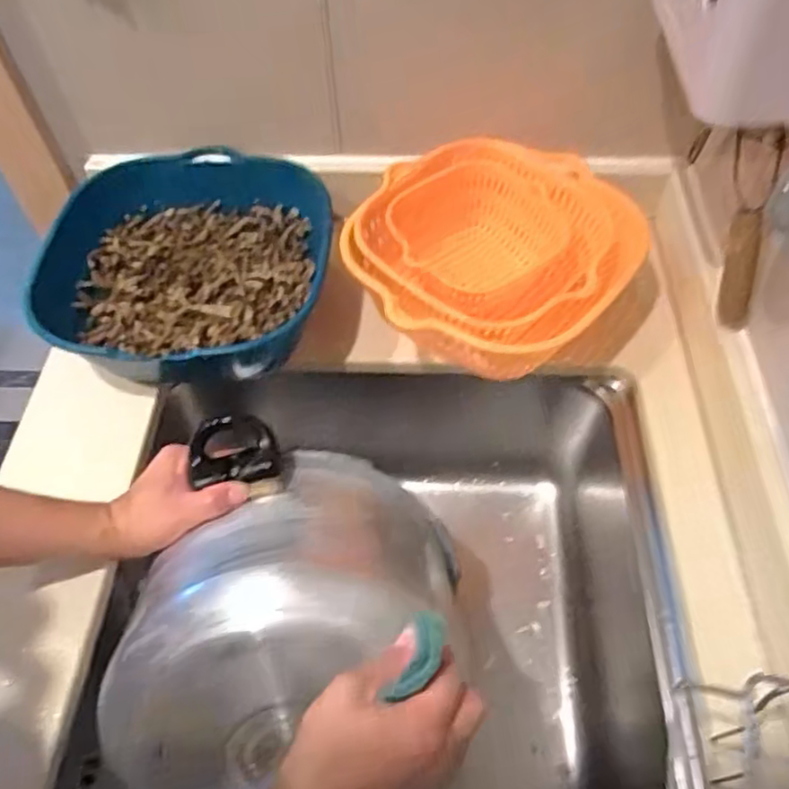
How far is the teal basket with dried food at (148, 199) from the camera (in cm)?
57.9
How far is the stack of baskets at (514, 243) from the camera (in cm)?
57.9
